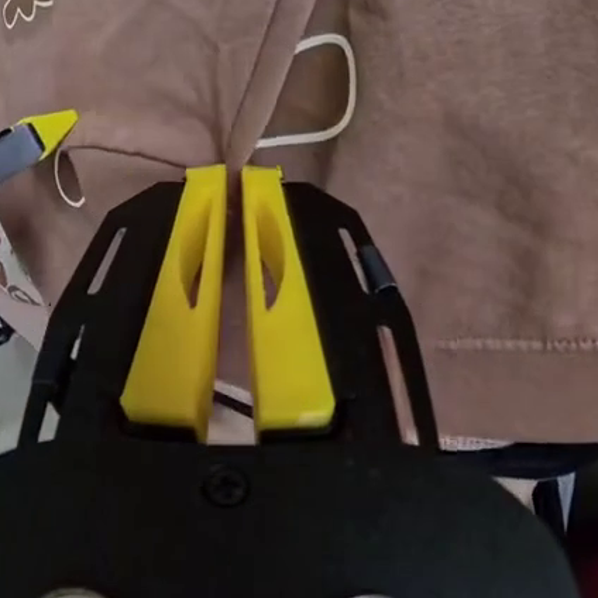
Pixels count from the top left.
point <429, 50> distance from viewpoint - 158 mm
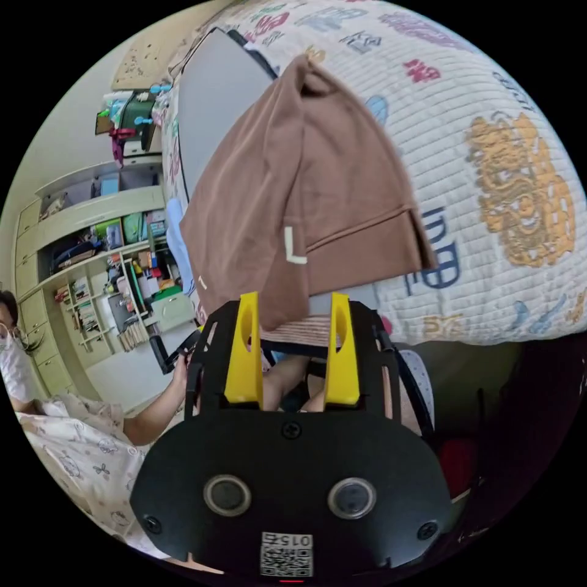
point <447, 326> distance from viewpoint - 219 mm
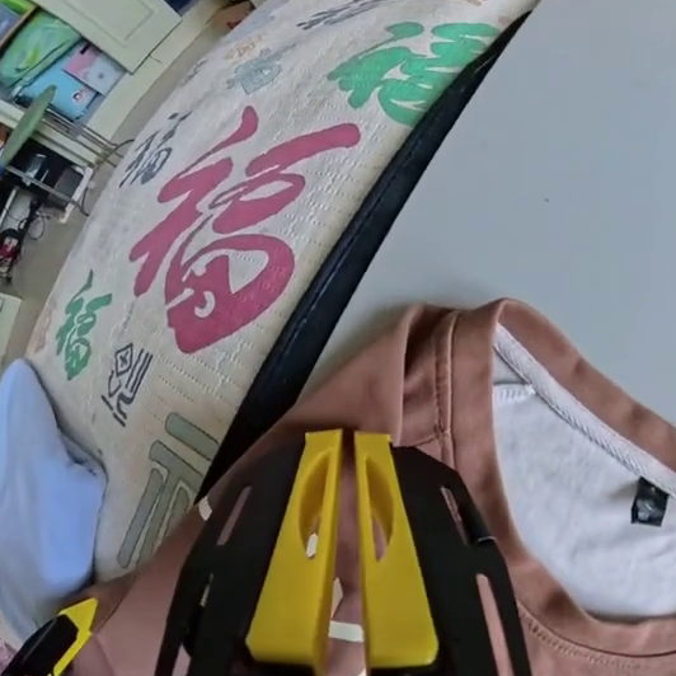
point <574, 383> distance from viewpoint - 184 mm
